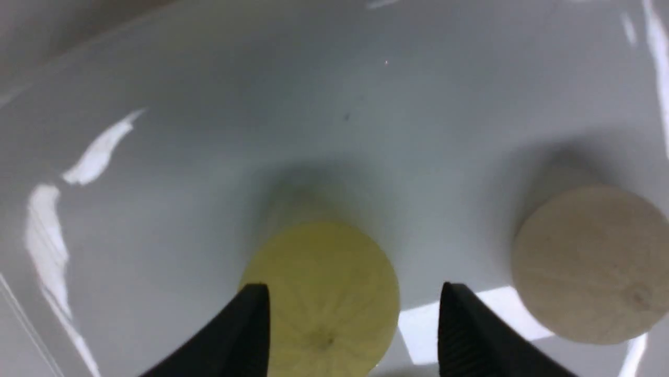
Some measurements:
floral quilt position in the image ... No floral quilt visible
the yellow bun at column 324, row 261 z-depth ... 0.134 metres
